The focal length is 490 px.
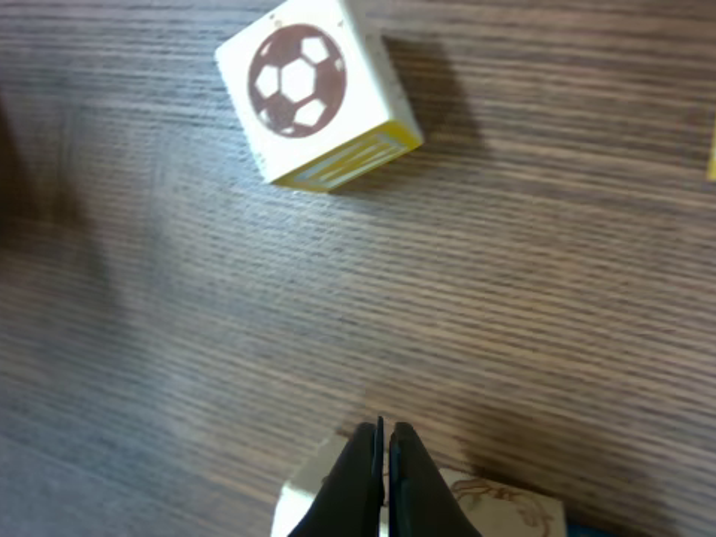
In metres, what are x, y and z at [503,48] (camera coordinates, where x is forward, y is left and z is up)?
(0.108, -0.033, 0.050)

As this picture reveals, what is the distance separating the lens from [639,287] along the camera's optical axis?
0.10 m

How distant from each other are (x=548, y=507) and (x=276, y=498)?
7.6cm

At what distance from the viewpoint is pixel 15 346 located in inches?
6.76

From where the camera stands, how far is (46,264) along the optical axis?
0.534 feet

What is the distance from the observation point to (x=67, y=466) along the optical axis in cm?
16.9

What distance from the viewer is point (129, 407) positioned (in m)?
0.16

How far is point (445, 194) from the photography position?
11.6 cm

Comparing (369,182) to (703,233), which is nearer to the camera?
(703,233)

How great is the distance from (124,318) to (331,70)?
0.348 feet

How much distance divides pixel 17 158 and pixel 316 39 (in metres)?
0.12

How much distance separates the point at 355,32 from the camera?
9.0cm

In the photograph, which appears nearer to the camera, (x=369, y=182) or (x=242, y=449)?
(x=369, y=182)

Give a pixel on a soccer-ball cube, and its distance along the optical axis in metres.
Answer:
(315,91), 0.093 metres

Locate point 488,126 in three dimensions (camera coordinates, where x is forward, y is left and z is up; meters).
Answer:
(0.111, -0.031, 0.033)

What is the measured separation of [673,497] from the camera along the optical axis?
10.5 centimetres

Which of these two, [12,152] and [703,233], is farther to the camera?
[12,152]

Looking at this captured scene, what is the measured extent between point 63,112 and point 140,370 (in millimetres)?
84
